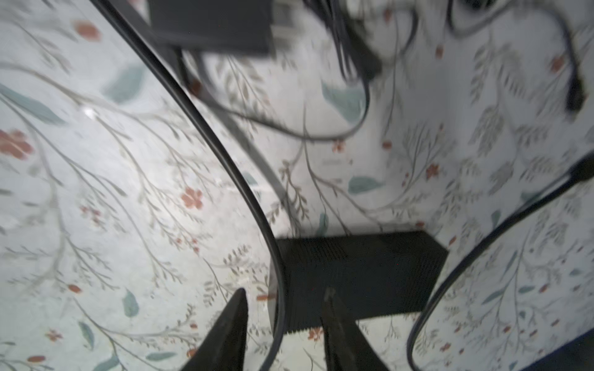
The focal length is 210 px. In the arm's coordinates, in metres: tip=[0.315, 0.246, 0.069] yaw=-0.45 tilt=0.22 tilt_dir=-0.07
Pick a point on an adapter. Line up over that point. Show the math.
Adapter: pixel (209, 25)
Spot straight below the gripper: (270, 238)
Gap right in the picture ≈ -0.023 m
Gap up in the picture ≈ 0.105 m
Picture right, in the arm's axes = (cos(yaw), sin(yaw)) = (cos(-0.45), sin(-0.45)) = (0.900, -0.435)
Picture up, in the arm's axes = (-sin(yaw), cos(yaw)) = (0.435, 0.900)
Move = gap right × picture right + gap up × picture up = -0.023 × (0.900, -0.435) + 0.105 × (0.435, 0.900) = (0.025, 0.105) m
Target = tip + move = (0.315, 0.246) + (0.025, 0.105) = (0.340, 0.351) m
Distance to move = √(0.025² + 0.105²) = 0.108 m
Lined up to begin with (within 0.02 m)? 0.108 ≥ 0.02, so no
